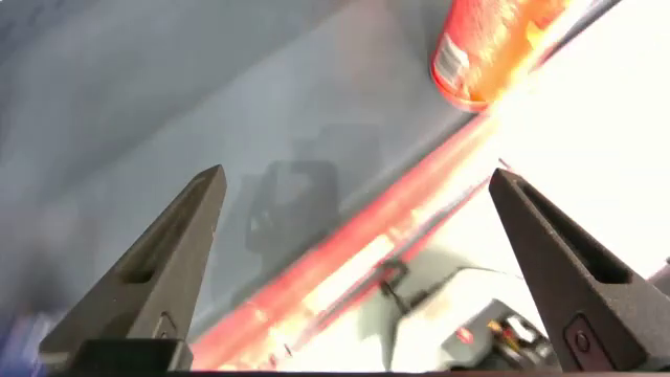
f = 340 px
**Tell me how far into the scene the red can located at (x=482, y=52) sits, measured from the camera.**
20.8 centimeters

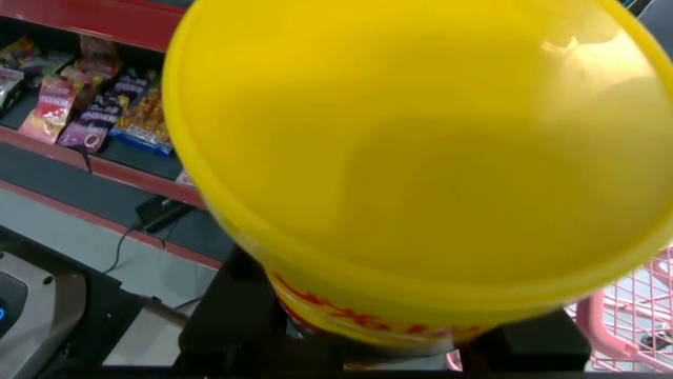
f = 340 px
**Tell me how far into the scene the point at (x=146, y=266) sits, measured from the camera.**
115.6 centimeters

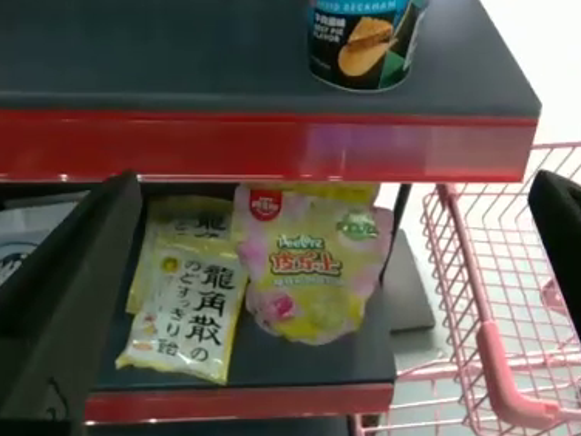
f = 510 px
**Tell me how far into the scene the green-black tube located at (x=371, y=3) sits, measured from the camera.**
25.0 centimeters

